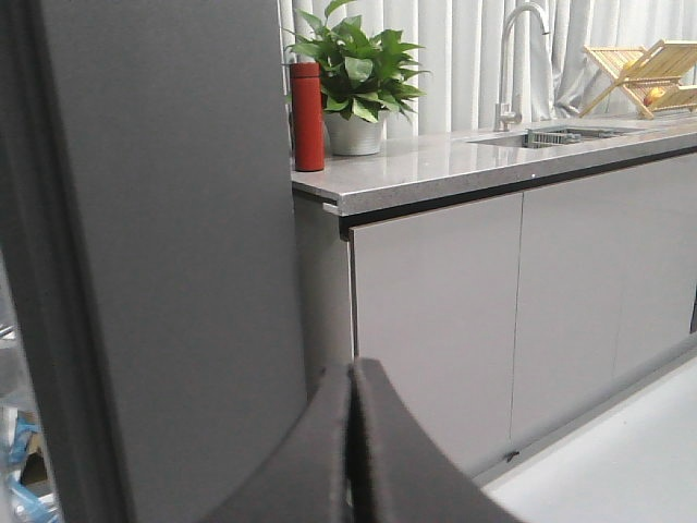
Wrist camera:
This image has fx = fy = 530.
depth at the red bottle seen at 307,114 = 115.0cm
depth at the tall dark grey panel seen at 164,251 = 74.3cm
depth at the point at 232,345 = 84.5cm
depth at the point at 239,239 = 83.0cm
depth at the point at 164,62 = 71.3cm
